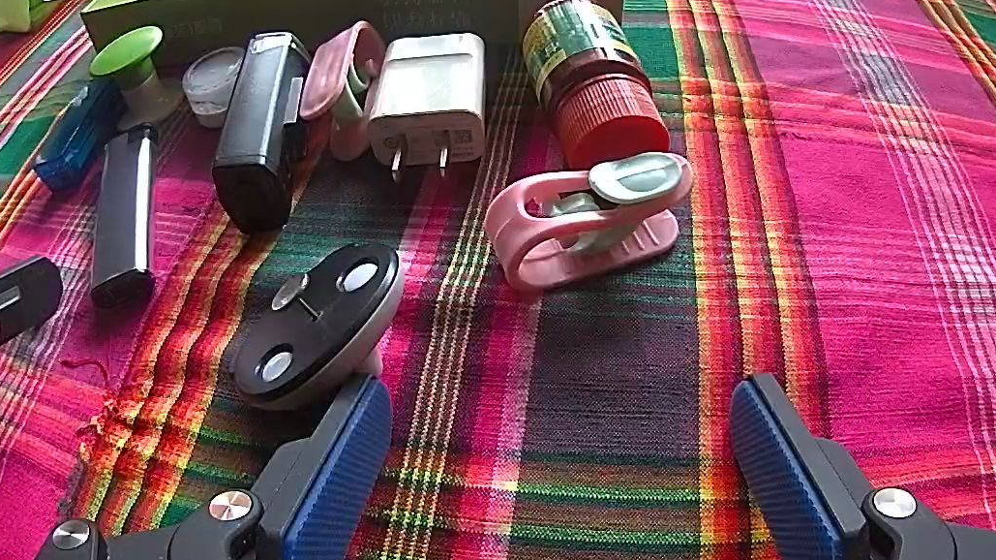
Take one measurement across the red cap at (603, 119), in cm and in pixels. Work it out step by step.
True span ≈ 2.6 cm
Edge pixels: (555, 131), (655, 107)
Span in pixels = sqrt((655 - 555)^2 + (131 - 107)^2) = 103 px
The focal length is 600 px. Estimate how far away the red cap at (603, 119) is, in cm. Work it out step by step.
Distance = focal length * true span / span in pixels = 600 * 2.6 / 103 = 15.1 cm
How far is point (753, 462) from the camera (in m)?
0.100
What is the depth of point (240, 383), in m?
0.112
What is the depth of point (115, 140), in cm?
17.2
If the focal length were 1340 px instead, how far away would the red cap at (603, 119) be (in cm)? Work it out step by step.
Distance = focal length * true span / span in pixels = 1340 * 2.6 / 103 = 33.8 cm
